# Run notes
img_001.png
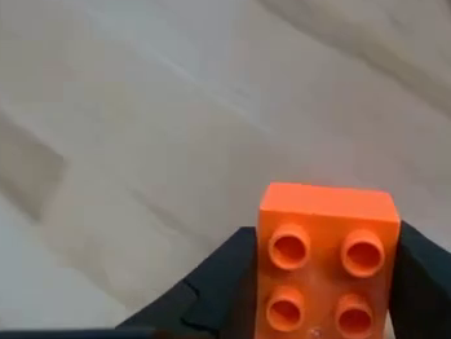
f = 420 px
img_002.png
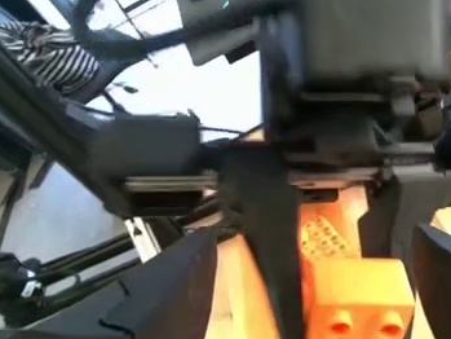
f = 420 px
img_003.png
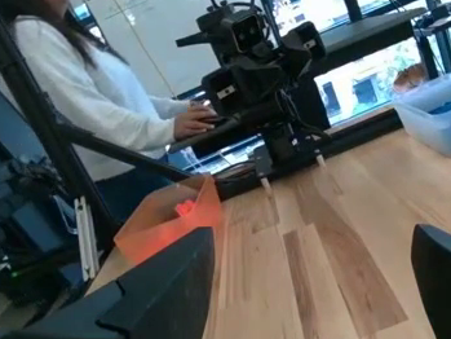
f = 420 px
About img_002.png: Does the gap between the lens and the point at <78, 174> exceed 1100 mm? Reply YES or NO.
NO
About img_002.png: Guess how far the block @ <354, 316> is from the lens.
About 124 mm
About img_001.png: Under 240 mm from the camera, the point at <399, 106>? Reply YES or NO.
YES
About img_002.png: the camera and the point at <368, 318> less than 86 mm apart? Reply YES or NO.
NO
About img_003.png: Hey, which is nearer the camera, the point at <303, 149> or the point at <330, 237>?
The point at <330, 237>
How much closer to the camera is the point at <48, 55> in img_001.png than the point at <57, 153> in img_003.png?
606 mm
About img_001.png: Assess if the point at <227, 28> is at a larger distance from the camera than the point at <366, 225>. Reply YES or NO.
YES
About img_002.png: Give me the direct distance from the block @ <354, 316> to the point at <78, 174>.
About 380 mm
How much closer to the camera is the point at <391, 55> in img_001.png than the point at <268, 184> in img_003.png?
628 mm
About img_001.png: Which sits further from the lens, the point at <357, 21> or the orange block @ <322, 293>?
The point at <357, 21>
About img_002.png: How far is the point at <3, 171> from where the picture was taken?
About 2850 mm
